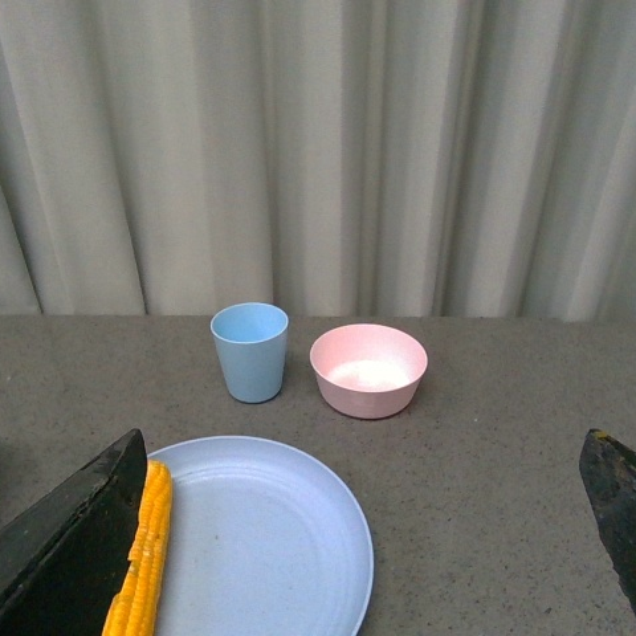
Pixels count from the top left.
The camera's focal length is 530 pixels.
Input: Determine the axial distance between the fingertips and the corn.
A. 54 mm
B. 38 mm
C. 76 mm
D. 107 mm
Output: D
Input: From the jaws, how far left or right is the corn?
A. 115 mm left
B. 115 mm right
Output: A
Input: Tell me whether the plate seen at (272, 549) is left or right of the end effector.
A. left
B. right
Output: A
Input: How far vertically does the corn sit from the gripper's forward line, in the gripper's own frame?
A. 238 mm up
B. 238 mm down
Output: B
